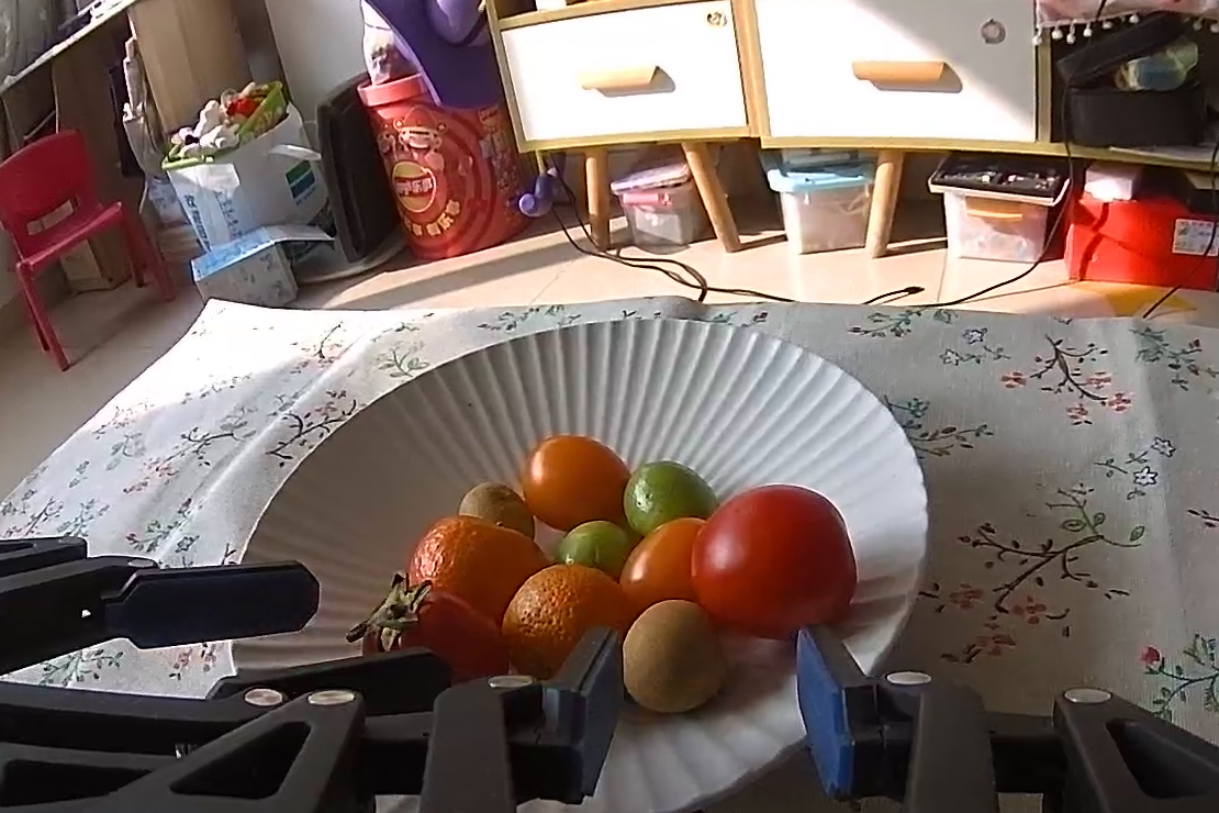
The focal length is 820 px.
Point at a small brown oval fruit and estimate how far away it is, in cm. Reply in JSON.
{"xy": [674, 667], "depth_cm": 18.1}
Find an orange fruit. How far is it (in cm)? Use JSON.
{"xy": [559, 602], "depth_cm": 19.2}
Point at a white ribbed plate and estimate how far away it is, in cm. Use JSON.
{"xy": [736, 404], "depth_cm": 27.8}
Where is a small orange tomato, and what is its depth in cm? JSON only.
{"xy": [657, 572], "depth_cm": 20.9}
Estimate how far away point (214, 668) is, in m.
0.24
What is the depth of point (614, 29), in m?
1.00
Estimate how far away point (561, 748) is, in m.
0.09
